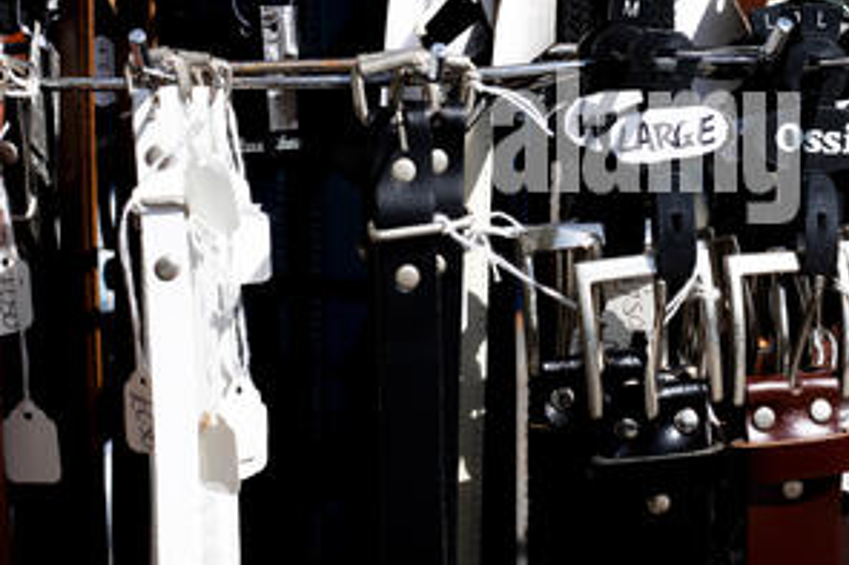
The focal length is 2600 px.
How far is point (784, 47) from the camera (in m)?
1.195
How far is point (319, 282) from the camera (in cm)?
121.4
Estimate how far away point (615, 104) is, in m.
1.146
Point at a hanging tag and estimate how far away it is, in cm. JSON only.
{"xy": [529, 4], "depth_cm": 120.7}
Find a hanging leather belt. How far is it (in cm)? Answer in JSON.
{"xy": [76, 167], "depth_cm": 119.1}
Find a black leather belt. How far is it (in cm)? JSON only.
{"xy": [414, 342], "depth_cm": 111.5}
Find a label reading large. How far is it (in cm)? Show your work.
Location: (643, 127)
Opposite edges: (566, 121), (727, 136)
Span in pixels = √((727 - 566)² + (136 - 121)²) = 162 px
Real span ≈ 7.1 cm
Depth = focal length · real span / span in pixels = 2600 · 7.1 / 162 = 114.0 cm
